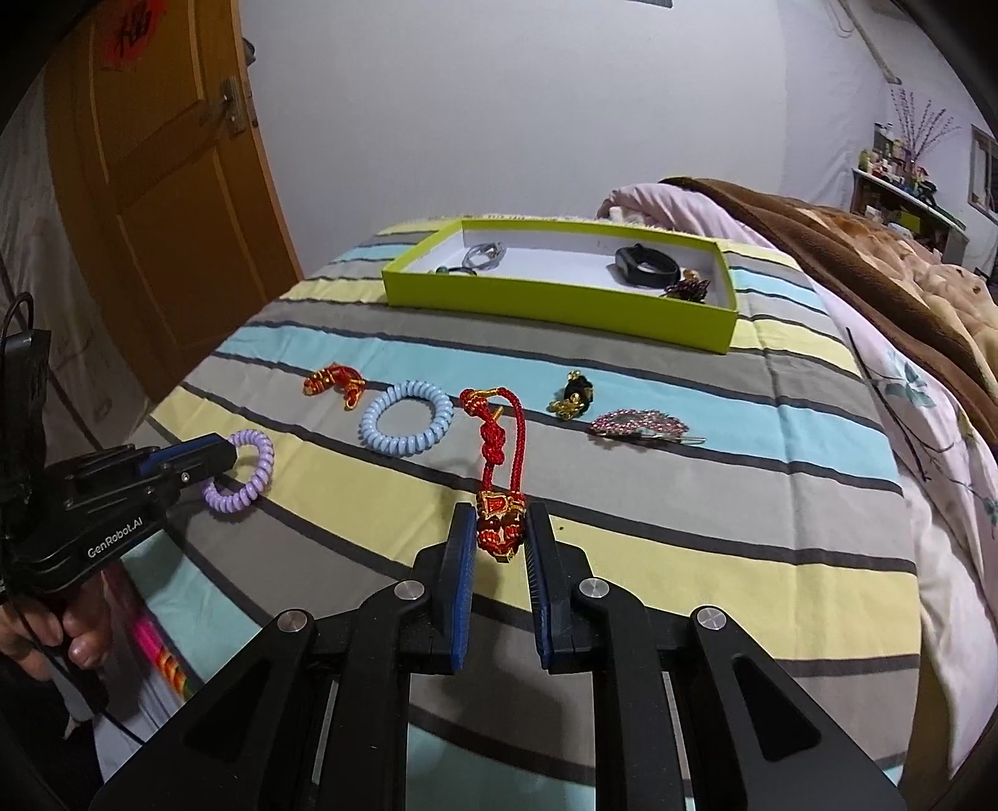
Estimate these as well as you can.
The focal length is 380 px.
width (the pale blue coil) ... 5.3 cm
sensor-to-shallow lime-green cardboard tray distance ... 22.7 cm
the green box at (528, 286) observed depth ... 25.6 cm
